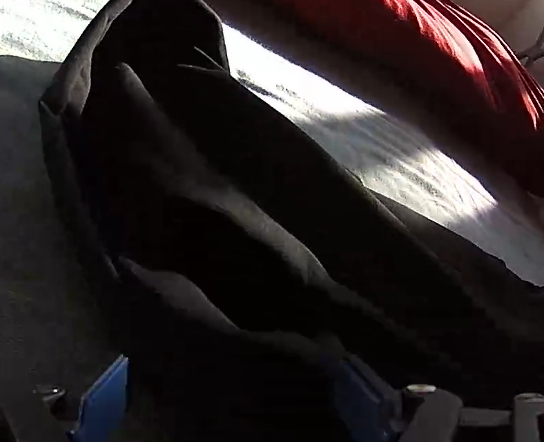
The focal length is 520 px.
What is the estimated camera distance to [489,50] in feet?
2.58

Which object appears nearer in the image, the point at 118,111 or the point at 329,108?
the point at 118,111

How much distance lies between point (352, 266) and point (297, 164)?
59mm

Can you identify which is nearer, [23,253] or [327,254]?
[23,253]

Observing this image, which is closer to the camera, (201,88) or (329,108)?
(201,88)

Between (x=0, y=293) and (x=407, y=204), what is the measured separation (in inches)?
14.02

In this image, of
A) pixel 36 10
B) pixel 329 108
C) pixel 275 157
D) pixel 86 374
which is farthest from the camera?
pixel 329 108

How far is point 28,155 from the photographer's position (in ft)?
0.70

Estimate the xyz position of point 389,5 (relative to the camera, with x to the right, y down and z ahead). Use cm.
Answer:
(15.1, -27.2, 60.2)

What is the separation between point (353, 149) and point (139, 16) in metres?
0.24

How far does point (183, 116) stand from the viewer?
10.35 inches

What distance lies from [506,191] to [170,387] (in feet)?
2.45

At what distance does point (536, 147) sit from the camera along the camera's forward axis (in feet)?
2.71

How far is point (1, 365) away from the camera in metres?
0.15

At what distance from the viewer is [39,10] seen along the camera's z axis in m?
0.30

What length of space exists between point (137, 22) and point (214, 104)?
0.06 metres

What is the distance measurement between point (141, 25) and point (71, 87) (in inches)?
3.22

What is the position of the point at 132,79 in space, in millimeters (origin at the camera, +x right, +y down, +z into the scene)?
(-67, -69, 237)

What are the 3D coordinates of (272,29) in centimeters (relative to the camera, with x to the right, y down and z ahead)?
(0.3, -20.5, 52.7)

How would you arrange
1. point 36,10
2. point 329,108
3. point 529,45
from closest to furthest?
point 36,10, point 329,108, point 529,45

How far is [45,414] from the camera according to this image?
8.1 cm

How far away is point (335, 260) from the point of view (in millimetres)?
238

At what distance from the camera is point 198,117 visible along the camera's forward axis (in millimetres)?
263
